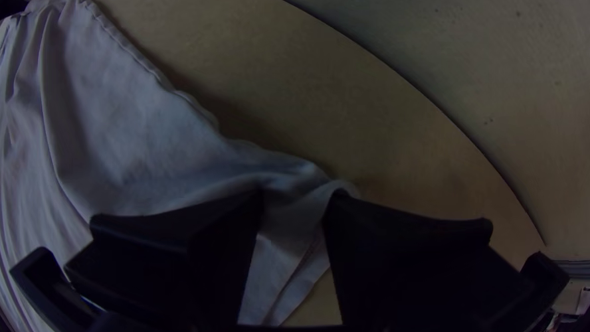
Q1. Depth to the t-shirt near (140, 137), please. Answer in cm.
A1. 11 centimetres

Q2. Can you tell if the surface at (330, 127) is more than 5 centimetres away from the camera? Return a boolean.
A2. True

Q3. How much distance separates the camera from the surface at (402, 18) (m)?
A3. 0.11 metres

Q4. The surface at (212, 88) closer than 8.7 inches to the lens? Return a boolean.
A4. True

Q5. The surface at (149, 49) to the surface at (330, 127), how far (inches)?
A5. 5 inches

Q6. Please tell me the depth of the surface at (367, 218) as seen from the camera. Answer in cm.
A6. 7 centimetres

